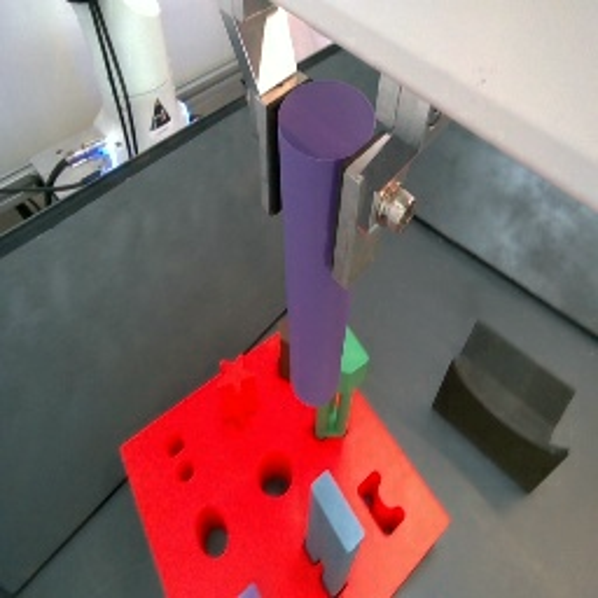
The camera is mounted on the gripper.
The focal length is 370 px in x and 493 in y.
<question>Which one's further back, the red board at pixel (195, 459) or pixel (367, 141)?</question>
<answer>the red board at pixel (195, 459)</answer>
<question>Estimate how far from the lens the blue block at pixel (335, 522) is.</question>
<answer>23.7 cm</answer>
